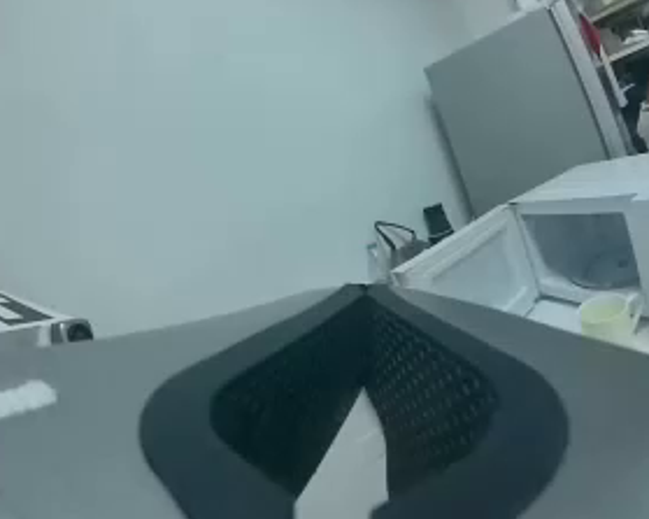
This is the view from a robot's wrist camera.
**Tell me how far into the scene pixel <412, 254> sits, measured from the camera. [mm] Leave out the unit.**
1078

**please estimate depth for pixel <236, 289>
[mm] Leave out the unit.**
966

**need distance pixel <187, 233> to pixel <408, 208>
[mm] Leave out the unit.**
726

